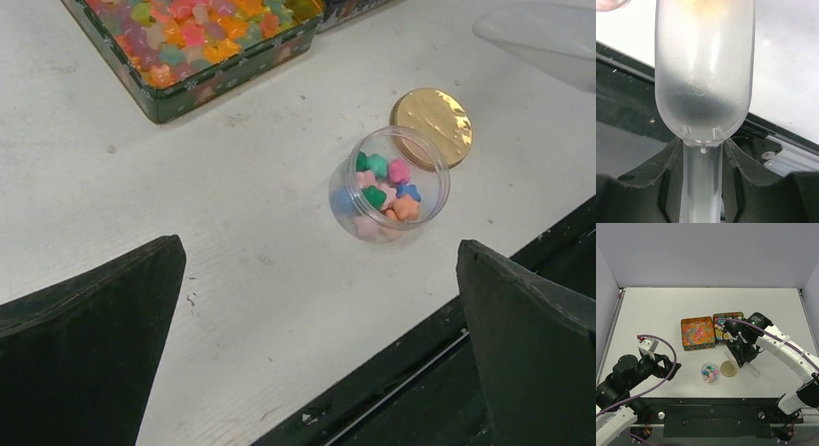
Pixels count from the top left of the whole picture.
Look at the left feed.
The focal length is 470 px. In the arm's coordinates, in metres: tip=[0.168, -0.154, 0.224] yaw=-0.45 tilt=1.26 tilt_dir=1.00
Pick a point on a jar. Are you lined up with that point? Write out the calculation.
Jar: at (344, 213)
Where the gripper would land if it went straight down: (231, 314)
Gap right in the picture ≈ 0.084 m
Gap up in the picture ≈ 0.083 m
Picture right, in the arm's axes = (cos(yaw), sin(yaw)) = (cos(-0.45), sin(-0.45)) = (0.900, -0.435)
Picture up, in the arm's axes = (-sin(yaw), cos(yaw)) = (0.435, 0.900)
Move = gap right * picture right + gap up * picture up = 0.084 * (0.900, -0.435) + 0.083 * (0.435, 0.900) = (0.112, 0.038) m
New position = tip + move = (0.168, -0.154) + (0.112, 0.038) = (0.280, -0.116) m
Distance to move = sqrt(0.112^2 + 0.038^2) = 0.118 m
Lined up (within 0.02 m)? 0.118 >= 0.02, so no
